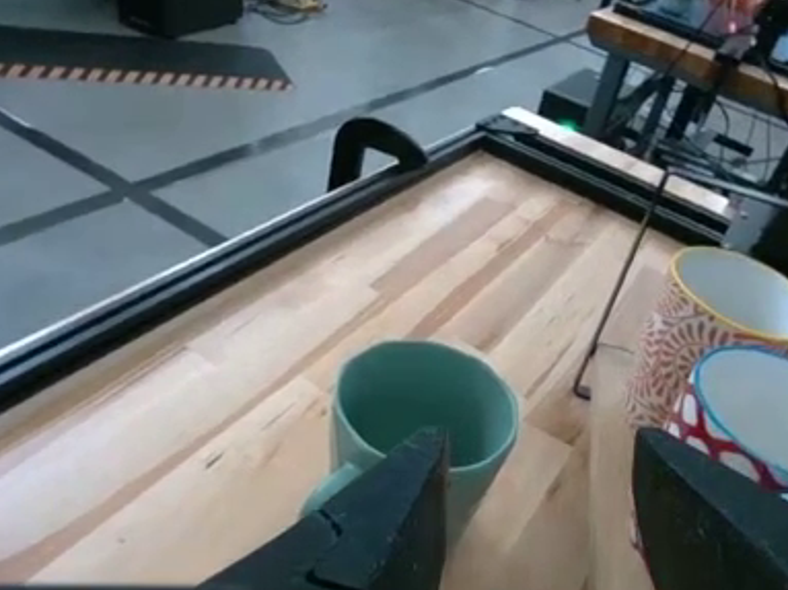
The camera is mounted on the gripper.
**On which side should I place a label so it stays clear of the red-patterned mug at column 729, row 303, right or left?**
left

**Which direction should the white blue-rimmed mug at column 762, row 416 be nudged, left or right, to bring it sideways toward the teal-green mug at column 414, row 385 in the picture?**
left

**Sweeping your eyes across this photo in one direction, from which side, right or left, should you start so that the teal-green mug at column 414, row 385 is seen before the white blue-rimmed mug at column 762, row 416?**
left

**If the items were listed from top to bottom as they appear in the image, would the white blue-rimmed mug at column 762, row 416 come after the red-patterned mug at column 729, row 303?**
yes

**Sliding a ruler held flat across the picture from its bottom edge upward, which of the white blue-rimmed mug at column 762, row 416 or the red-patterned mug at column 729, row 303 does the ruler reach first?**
the white blue-rimmed mug

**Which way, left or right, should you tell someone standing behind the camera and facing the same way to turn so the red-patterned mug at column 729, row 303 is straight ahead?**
right

